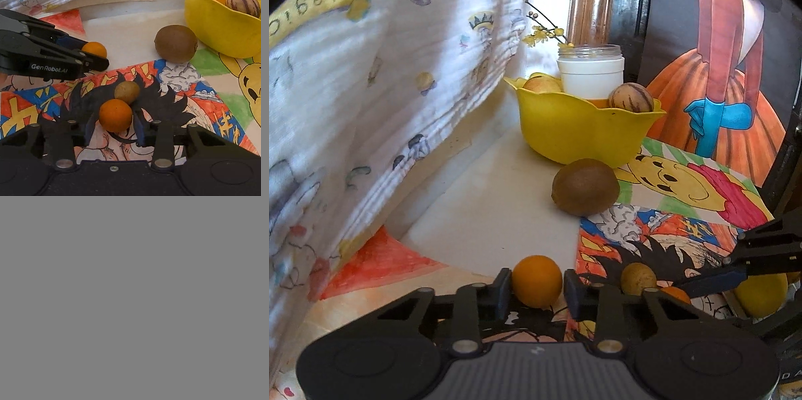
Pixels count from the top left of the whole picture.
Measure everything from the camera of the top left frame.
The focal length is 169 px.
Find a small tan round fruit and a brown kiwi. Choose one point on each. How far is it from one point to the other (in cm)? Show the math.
Small tan round fruit: pixel (127, 92), depth ≈ 17.2 cm
Brown kiwi: pixel (176, 47), depth ≈ 20.9 cm
Difference across the image ≈ 8.6 cm
Depth difference = 20.9 - 17.2 = 3.7 cm
Total distance = √(difference across the image² + depth difference²) = √(8.6² + 3.7²) = 9.4 cm
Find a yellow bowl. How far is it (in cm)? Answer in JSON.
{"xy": [223, 35], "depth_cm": 20.5}
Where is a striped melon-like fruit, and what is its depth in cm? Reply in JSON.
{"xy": [243, 2], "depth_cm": 14.7}
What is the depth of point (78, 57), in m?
0.16
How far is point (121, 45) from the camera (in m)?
0.26
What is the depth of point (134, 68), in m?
0.22
